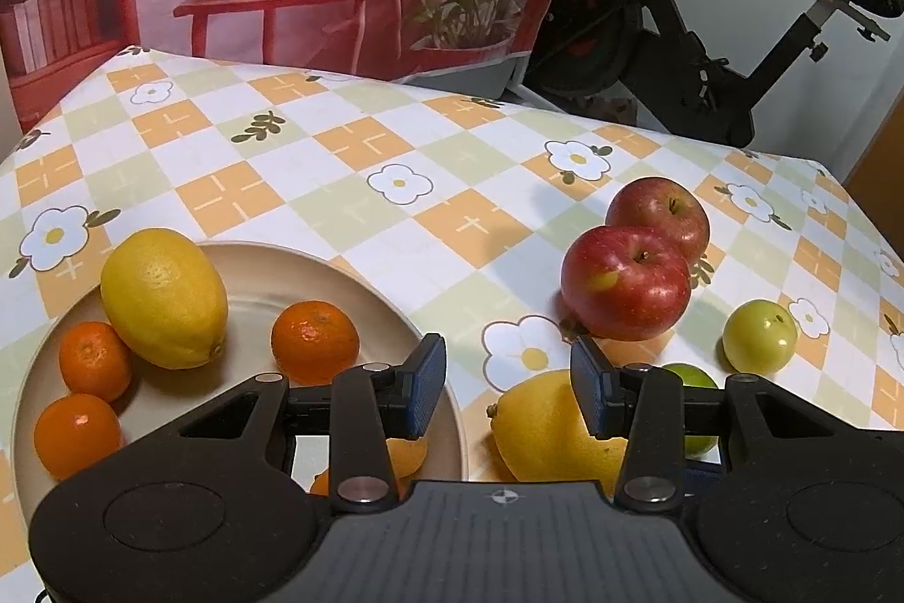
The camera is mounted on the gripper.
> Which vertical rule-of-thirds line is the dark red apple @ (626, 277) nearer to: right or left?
right
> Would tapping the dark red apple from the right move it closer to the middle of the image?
yes
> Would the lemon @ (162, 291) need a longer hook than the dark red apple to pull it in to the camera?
no
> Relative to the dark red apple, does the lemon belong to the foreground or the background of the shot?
the foreground
